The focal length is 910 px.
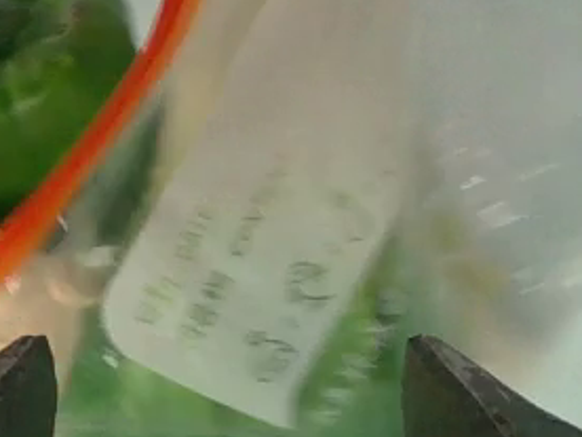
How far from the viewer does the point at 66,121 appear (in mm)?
209

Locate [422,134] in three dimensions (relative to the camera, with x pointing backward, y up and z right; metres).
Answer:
(-0.392, 0.036, 0.055)

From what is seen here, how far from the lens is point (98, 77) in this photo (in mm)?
214

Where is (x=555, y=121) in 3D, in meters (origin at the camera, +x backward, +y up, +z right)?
(-0.358, 0.037, 0.101)

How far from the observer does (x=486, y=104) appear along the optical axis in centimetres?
37.7

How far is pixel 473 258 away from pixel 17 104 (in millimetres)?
219

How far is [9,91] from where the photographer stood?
207 millimetres

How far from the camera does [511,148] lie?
1.207 feet

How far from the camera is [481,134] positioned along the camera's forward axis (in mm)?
376

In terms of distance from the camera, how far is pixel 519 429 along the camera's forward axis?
10.3cm

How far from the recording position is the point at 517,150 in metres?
0.366

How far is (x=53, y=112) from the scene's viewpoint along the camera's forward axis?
207 millimetres

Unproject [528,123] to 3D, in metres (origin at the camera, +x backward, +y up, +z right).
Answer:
(-0.365, 0.037, 0.092)
